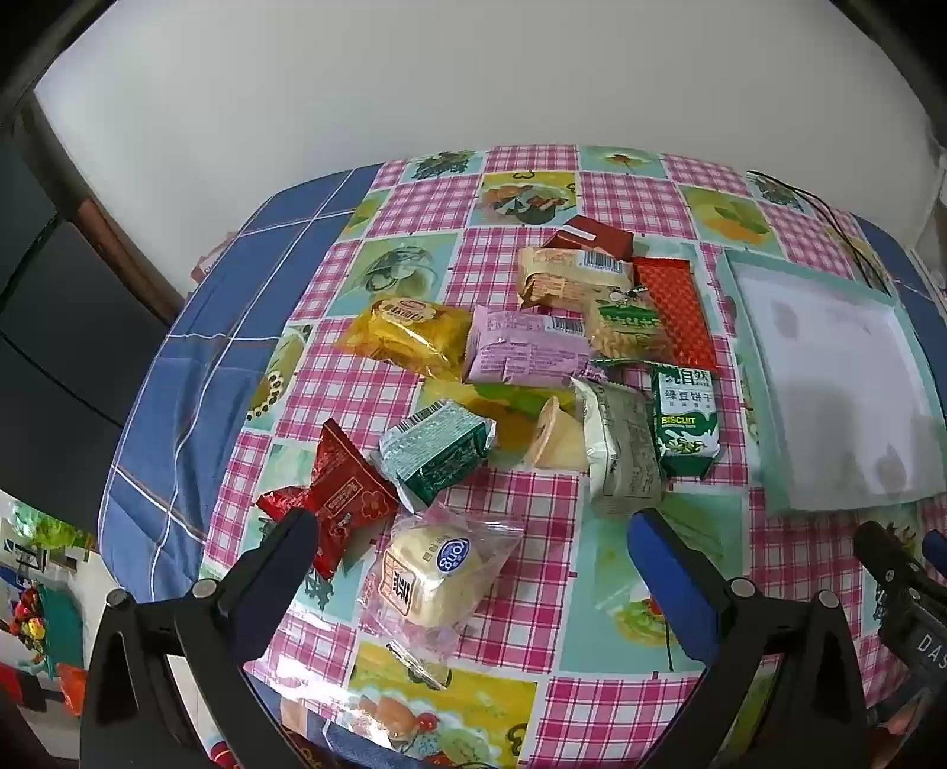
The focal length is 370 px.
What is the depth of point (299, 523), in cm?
8.9
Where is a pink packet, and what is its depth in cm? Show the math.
Pixel: (514, 348)
Opposite edges: (467, 342), (588, 359)
Span in pixels = sqrt((588 - 467)^2 + (359 - 342)^2) = 122 px
True span: about 8.0 cm
Depth = focal length * true span / span in pixels = 370 * 8.0 / 122 = 24.3 cm
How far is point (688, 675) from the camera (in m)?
0.139
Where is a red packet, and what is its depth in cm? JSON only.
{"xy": [586, 233], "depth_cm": 28.5}
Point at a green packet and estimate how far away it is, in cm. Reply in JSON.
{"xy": [685, 409], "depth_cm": 19.7}
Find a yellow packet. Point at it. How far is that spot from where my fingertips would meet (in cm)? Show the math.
Where the fingertips would meet: at (471, 501), depth: about 13.1 cm
Yellow packet: at (415, 335), depth: about 24.4 cm
Ahead = object depth - fingertip depth = 24.4 - 13.1 = 11.3 cm
Right of the fingertips: about -3.8 cm
Down from the fingertips: about -8.3 cm
Distance = sqrt(ahead^2 + right^2 + down^2) = sqrt(11.3^2 + (-3.8)^2 + (-8.3)^2) = 14.5 cm
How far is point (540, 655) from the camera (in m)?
0.167
